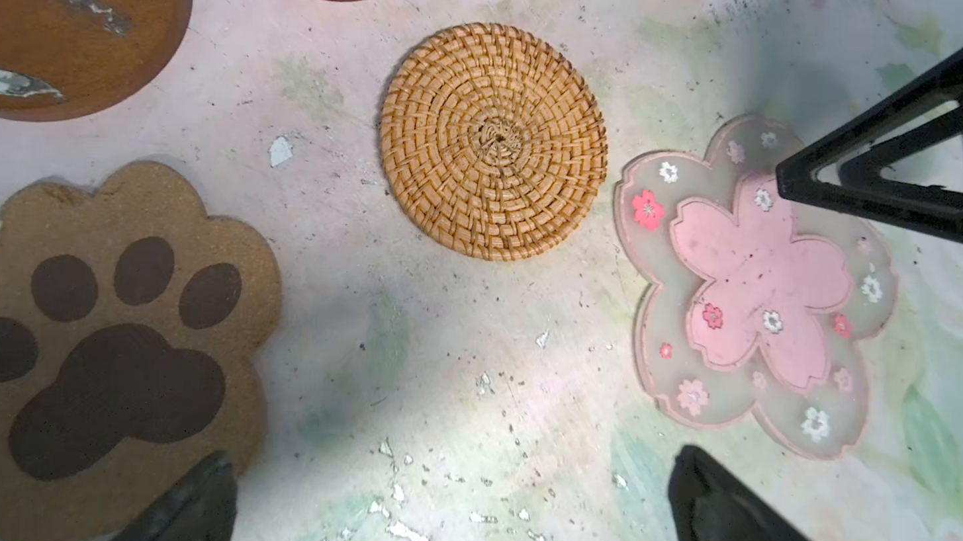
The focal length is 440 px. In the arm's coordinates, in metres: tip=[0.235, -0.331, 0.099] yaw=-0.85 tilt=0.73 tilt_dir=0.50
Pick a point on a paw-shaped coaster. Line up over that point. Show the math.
Paw-shaped coaster: at (81, 357)
Going straight down, the gripper lands at: (406, 398)
Offset right in the picture ≈ -0.115 m
Offset up in the picture ≈ 0.017 m
Picture right, in the arm's axes = (cos(yaw), sin(yaw)) = (cos(-0.85), sin(-0.85)) = (0.660, -0.751)
Picture up, in the arm's axes = (-sin(yaw), cos(yaw)) = (0.751, 0.660)
Move = offset right × picture right + offset up × picture up = -0.115 × (0.660, -0.751) + 0.017 × (0.751, 0.660) = (-0.063, 0.098) m
New position = tip + move = (0.235, -0.331) + (-0.063, 0.098) = (0.172, -0.233) m
Distance to move = √((-0.063)² + 0.098²) = 0.117 m
Lined up before the move (within 0.02 m)? 0.117 ≥ 0.02, so no
